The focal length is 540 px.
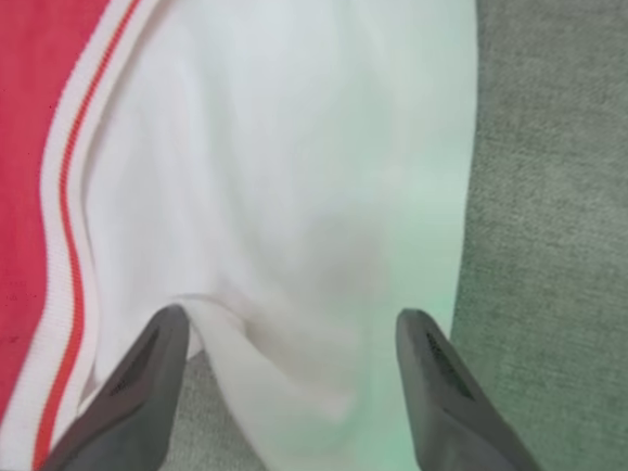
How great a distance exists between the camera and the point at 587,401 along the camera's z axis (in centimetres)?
11.9

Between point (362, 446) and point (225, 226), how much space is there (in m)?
0.065

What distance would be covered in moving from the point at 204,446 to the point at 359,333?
51 mm

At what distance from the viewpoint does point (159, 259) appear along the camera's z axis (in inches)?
5.54

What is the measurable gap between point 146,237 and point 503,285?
0.297 feet

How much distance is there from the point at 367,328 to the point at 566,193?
0.054 metres

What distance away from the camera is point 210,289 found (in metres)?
0.137

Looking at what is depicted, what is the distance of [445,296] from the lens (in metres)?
0.126

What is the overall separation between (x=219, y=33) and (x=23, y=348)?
105mm

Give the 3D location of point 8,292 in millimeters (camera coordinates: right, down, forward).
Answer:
(-91, 17, 154)

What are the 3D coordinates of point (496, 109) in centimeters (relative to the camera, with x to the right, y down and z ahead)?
(4.2, -2.9, 12.6)

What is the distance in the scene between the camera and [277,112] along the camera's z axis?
0.135 m

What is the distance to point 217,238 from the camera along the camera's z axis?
13.6 cm

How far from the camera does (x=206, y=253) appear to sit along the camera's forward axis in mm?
137

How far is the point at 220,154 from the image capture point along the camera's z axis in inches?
5.39

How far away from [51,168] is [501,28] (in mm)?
123

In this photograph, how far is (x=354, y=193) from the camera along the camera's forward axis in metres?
0.131

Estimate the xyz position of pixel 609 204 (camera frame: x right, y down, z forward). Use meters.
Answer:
(0.065, -0.007, 0.120)
